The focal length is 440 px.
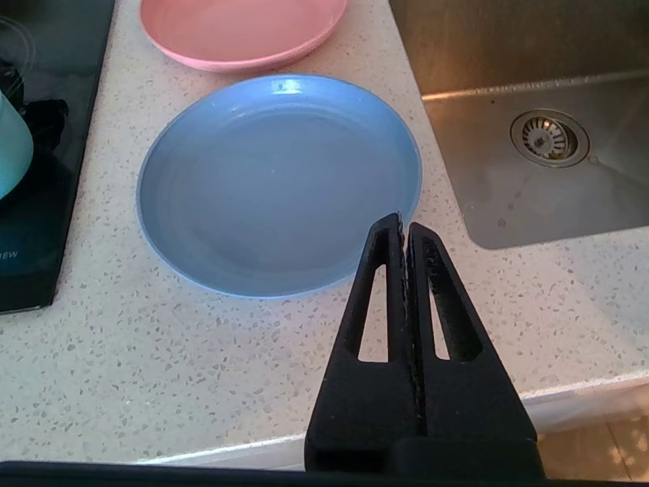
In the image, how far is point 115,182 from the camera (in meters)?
0.340

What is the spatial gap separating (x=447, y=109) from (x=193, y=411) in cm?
56.9

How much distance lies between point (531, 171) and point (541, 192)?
0.036m

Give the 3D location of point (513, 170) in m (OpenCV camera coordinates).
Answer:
(0.262, -0.101, 0.588)

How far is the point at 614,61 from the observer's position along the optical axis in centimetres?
65.5

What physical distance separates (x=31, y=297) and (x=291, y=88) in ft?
0.779

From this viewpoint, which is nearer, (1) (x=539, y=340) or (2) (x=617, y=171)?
(1) (x=539, y=340)

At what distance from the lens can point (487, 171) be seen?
591mm

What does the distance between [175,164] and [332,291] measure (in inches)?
6.00

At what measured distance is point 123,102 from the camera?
383mm

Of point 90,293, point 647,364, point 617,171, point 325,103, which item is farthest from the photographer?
point 617,171

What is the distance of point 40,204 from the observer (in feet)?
1.089

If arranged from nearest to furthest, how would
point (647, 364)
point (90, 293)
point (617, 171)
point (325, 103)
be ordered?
point (647, 364)
point (90, 293)
point (325, 103)
point (617, 171)

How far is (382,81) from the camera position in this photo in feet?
1.262

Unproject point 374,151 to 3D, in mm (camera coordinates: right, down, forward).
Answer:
(38, -69, 329)

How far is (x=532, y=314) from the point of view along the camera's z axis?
0.872 ft

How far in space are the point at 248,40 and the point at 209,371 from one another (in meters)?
0.308

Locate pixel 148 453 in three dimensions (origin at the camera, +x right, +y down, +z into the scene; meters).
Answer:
(-0.095, 0.114, 0.242)

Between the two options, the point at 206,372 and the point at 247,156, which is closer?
the point at 206,372

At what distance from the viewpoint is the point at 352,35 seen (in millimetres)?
421

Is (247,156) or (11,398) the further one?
(247,156)

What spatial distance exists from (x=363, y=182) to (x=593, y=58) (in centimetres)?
56.0

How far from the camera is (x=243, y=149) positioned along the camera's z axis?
34.9 centimetres
